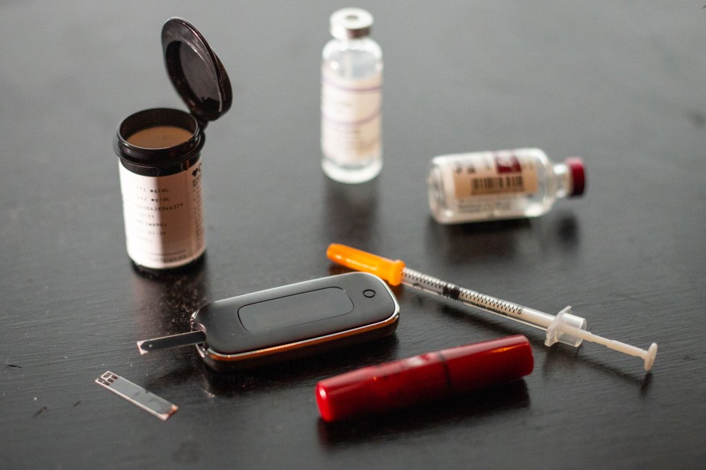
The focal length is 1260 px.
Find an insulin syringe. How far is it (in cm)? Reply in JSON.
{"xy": [504, 309], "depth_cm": 47.8}
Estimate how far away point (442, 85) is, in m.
0.631
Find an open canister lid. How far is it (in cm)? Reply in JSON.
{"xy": [196, 71], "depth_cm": 48.6}
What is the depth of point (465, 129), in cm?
59.6
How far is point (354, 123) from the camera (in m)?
0.544
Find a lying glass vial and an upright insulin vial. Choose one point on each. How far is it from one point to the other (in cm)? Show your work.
Lying glass vial: pixel (500, 185), depth ≈ 52.4 cm
Upright insulin vial: pixel (351, 98), depth ≈ 53.7 cm
Offset in the image plane ≈ 7.3 cm
Depth offset = 53.7 - 52.4 = 1.3 cm
Straight-line distance = √(offset in the image plane² + depth offset²) = √(7.3² + 1.3²) = 7.4 cm
